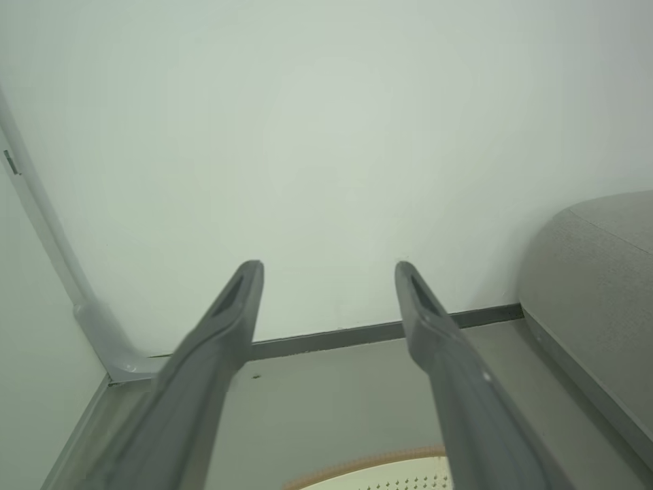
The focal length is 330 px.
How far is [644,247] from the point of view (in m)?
0.469

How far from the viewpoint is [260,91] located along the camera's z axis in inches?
20.66

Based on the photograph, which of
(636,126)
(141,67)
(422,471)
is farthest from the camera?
(636,126)

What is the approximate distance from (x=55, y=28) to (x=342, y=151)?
451mm

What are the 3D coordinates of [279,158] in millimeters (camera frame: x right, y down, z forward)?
(-80, -149, 576)

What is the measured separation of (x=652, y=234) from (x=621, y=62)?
0.318m

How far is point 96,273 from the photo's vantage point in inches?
24.68

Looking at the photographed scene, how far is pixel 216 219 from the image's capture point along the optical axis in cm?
61.0

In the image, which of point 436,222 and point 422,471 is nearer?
point 422,471

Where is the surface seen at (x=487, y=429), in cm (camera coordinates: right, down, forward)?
(3.7, 4.2, 7.3)

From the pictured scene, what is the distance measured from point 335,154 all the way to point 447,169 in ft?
0.705

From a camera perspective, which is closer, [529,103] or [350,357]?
[529,103]

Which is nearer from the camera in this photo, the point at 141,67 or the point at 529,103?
the point at 141,67

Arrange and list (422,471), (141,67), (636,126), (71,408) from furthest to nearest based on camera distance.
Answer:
(636,126) → (71,408) → (141,67) → (422,471)

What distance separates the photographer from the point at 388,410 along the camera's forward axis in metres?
0.635

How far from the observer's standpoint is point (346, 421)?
620 millimetres

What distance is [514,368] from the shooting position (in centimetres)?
69.4

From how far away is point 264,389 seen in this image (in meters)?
0.699

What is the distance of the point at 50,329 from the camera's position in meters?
0.536

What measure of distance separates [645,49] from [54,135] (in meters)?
1.001

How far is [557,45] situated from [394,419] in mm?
715

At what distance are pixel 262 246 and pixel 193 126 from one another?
0.238 meters

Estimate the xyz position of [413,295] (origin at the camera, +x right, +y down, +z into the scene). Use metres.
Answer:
(0.031, 0.018, 0.115)
